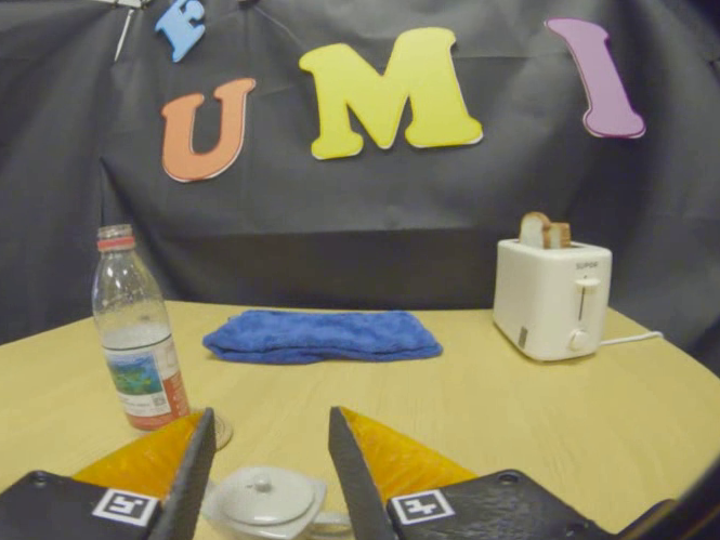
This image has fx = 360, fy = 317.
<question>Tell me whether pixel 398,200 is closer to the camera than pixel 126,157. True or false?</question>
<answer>true</answer>
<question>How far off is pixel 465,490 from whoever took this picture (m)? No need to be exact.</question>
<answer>0.08 m</answer>
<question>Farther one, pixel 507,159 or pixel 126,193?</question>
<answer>pixel 126,193</answer>
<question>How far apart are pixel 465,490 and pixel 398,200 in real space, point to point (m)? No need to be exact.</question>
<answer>0.68 m</answer>
